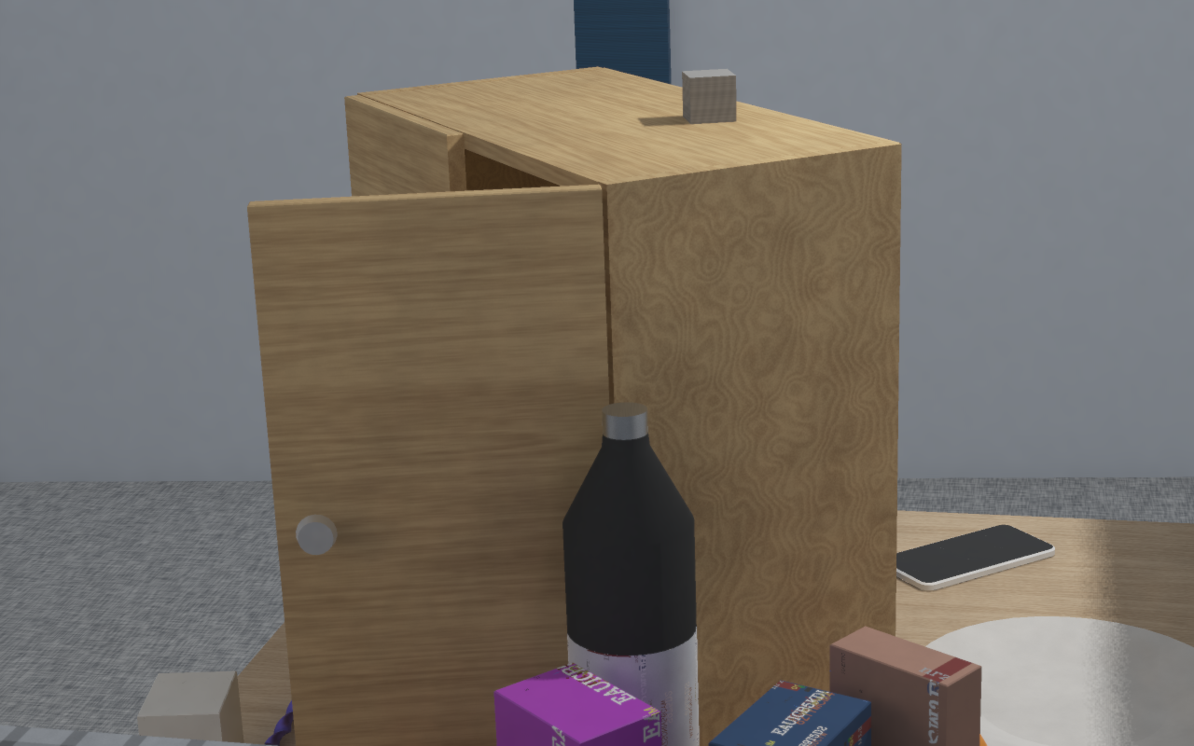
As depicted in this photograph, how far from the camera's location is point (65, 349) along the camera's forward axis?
14.602 feet

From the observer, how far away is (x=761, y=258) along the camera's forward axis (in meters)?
1.348

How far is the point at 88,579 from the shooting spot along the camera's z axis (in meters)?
3.983

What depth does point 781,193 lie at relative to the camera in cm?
134.2

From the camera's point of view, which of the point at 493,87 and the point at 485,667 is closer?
the point at 485,667

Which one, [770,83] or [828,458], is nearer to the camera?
[828,458]

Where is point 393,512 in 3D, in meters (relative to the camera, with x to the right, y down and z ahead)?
(-0.140, 0.096, 1.326)

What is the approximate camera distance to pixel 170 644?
366.6 cm

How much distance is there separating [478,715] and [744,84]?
2.923 meters

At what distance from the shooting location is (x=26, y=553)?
413.1 centimetres

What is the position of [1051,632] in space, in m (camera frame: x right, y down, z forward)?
(0.377, 0.216, 1.601)

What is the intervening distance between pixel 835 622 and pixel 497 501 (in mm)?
299

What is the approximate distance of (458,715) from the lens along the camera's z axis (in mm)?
1375

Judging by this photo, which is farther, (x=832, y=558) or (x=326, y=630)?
(x=832, y=558)

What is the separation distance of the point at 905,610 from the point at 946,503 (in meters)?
2.584

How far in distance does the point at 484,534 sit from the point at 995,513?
2978 mm

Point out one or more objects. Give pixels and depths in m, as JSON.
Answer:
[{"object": "plate", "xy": [1077, 683], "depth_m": 1.536}, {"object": "phone", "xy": [969, 557], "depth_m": 1.775}]

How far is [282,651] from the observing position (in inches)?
65.09
